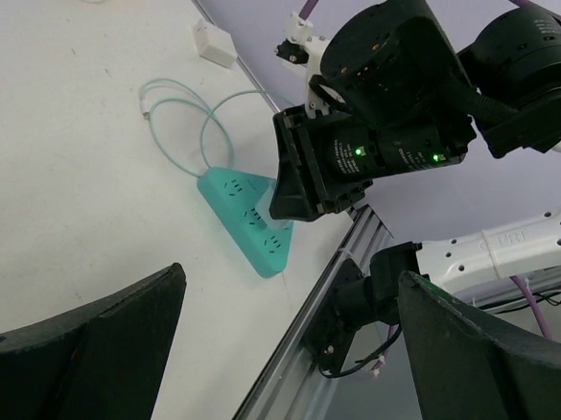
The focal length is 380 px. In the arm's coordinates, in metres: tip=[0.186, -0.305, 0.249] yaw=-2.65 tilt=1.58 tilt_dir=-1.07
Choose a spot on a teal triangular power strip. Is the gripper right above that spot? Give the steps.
Teal triangular power strip: at (233, 192)
Going straight down, the gripper lands at: (76, 399)
Gap right in the image ≈ 0.073 m
Gap up in the image ≈ 0.246 m
Image right, in the arm's axes = (cos(yaw), sin(yaw)) = (cos(-2.65), sin(-2.65)) = (-0.882, -0.472)
Image up, in the arm's axes = (-sin(yaw), cos(yaw)) = (0.472, -0.882)
Move = gap right × image right + gap up × image up = 0.073 × (-0.882, -0.472) + 0.246 × (0.472, -0.882) = (0.052, -0.251) m
Goal = tip + move = (0.186, -0.305) + (0.052, -0.251) = (0.238, -0.556) m
Distance to move = √(0.052² + (-0.251)²) = 0.256 m
Lined up (within 0.02 m)? 0.256 ≥ 0.02, so no
